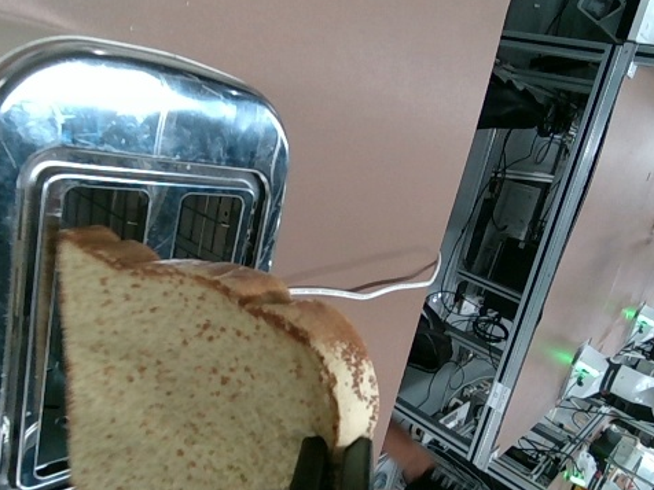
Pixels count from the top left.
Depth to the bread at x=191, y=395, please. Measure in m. 0.179m.
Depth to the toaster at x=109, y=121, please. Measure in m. 0.216m.
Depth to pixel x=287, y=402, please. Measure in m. 0.156m.
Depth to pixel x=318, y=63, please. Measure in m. 0.523m.
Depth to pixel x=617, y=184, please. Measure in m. 1.483m.
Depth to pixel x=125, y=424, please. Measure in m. 0.199m.
